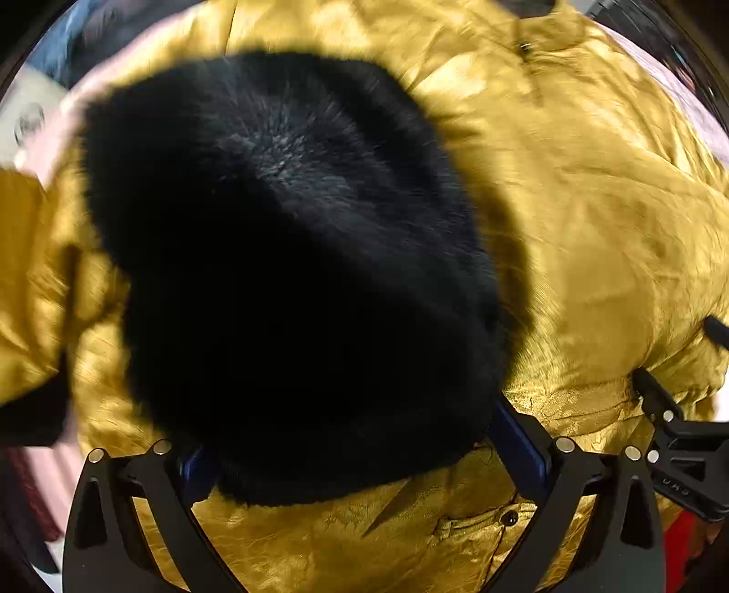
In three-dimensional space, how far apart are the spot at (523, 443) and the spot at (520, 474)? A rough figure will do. 1 cm
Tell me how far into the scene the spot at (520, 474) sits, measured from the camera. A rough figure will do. 6 cm
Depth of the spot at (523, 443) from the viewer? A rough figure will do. 7 cm
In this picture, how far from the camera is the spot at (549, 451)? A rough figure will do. 6 cm
